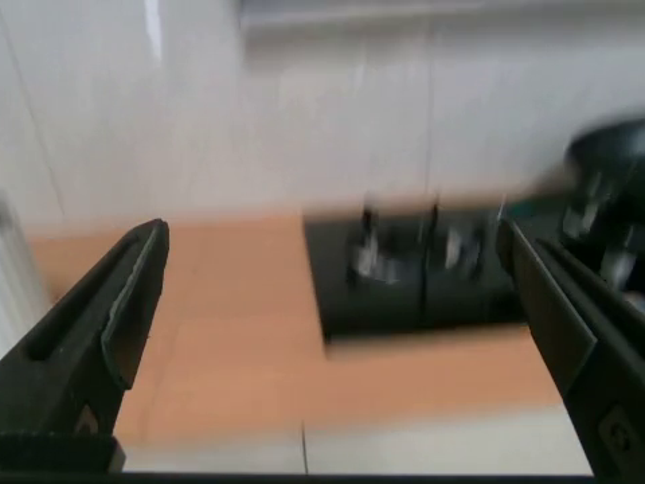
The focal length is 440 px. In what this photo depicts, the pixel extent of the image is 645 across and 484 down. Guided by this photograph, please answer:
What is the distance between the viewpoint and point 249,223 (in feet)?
2.647

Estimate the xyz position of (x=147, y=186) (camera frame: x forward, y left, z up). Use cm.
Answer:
(92.5, 38.2, 12.1)

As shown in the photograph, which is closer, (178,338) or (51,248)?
(178,338)

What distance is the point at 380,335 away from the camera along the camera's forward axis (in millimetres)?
523

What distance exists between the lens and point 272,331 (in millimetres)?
535

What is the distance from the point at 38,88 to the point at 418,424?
880mm

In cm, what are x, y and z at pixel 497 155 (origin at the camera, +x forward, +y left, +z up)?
(99.7, -39.1, 19.5)

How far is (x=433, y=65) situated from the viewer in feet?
2.888

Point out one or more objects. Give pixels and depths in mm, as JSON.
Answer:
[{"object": "stove", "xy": [465, 269], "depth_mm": 642}]

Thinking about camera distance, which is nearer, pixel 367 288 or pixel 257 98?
pixel 367 288

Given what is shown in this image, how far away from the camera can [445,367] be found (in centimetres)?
47.7

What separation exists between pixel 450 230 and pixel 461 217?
63 millimetres

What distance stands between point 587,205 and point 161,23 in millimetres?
815

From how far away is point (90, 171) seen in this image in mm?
895

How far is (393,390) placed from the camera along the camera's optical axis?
0.452 m

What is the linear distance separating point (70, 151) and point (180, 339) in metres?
0.578

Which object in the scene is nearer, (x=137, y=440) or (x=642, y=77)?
(x=137, y=440)

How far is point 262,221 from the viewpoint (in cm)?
81.6
